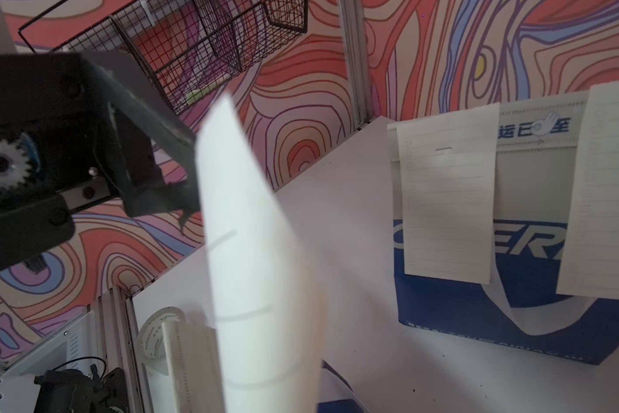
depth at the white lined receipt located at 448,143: 24.8 centimeters
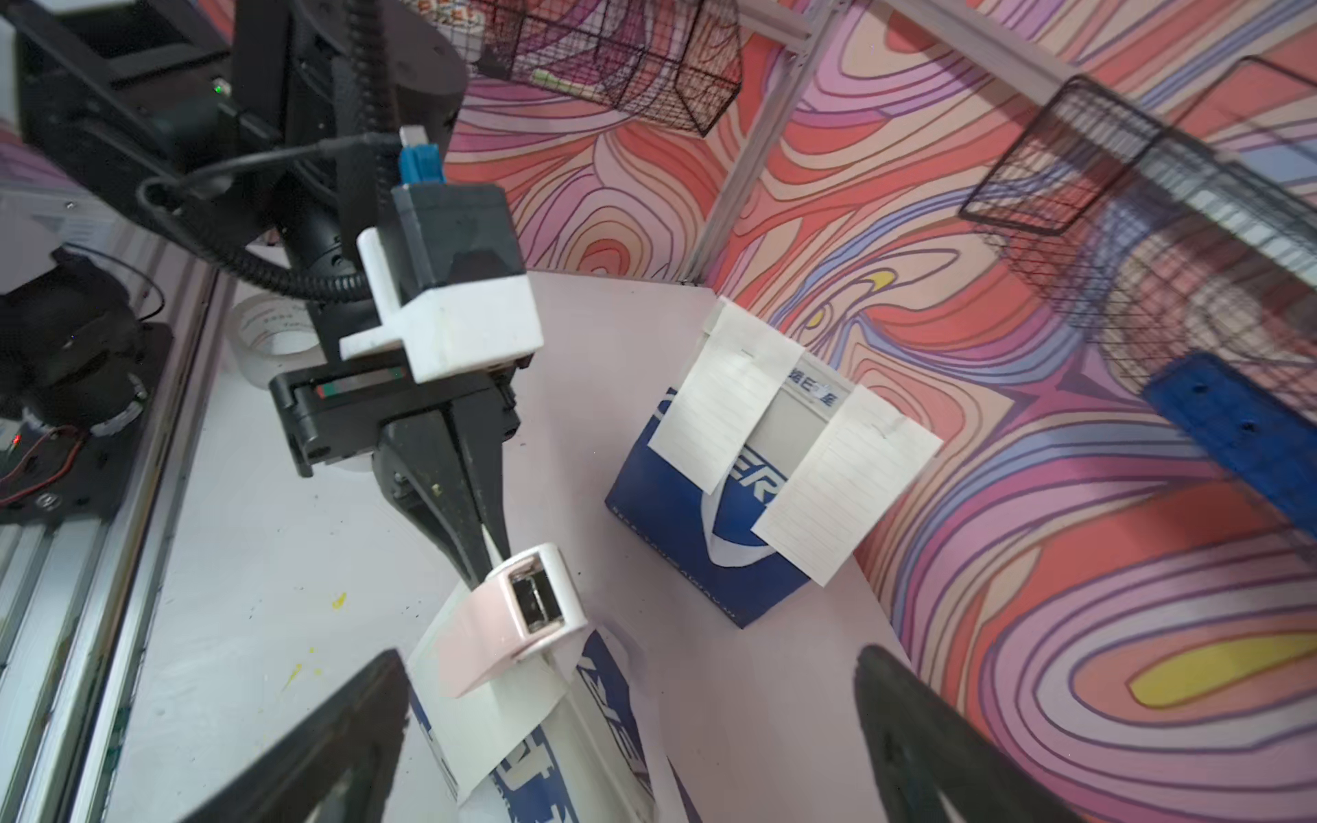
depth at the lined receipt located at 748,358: 38.4 centimeters
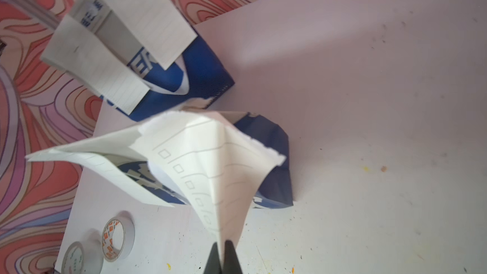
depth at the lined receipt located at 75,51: 29.2 centimeters
